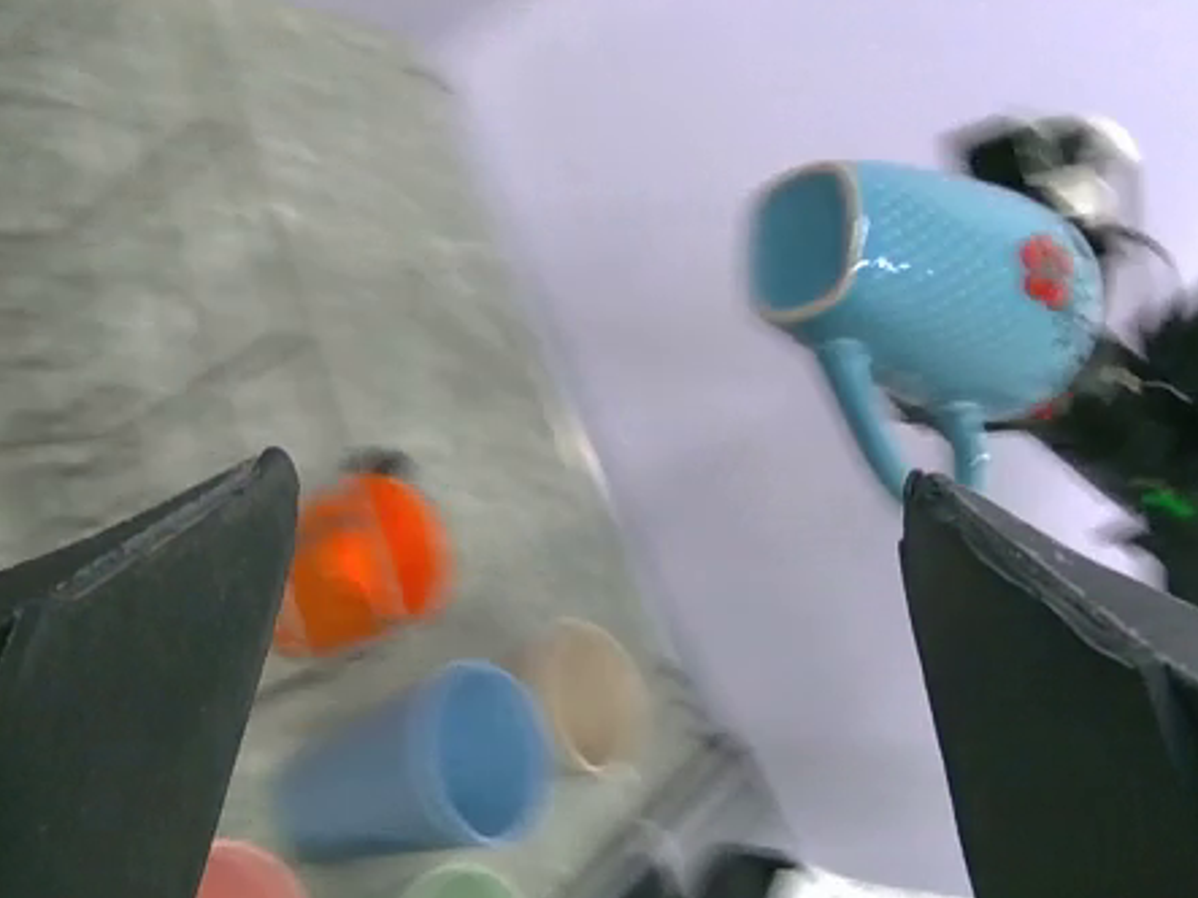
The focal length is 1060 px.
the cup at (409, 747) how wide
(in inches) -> roughly 2.8 inches
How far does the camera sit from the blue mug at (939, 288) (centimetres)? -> roughly 32.3 centimetres
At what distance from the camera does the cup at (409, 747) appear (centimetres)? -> roughly 48.9 centimetres
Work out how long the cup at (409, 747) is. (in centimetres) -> roughly 14.4 centimetres
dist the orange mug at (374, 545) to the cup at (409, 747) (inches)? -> roughly 4.6 inches
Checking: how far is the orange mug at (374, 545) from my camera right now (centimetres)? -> roughly 56.8 centimetres
